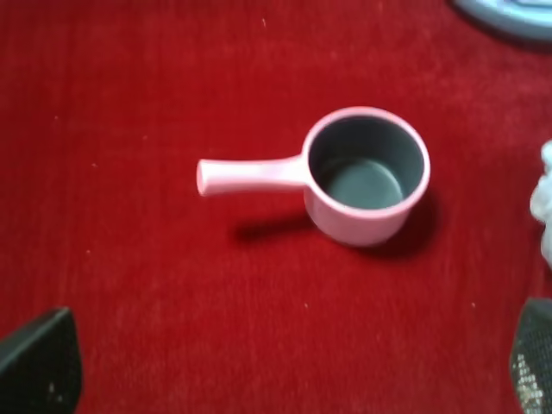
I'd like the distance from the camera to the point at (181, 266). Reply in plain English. 38.1cm or so.
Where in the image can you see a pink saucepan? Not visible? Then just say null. (367, 177)
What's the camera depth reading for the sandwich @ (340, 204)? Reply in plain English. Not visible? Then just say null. null
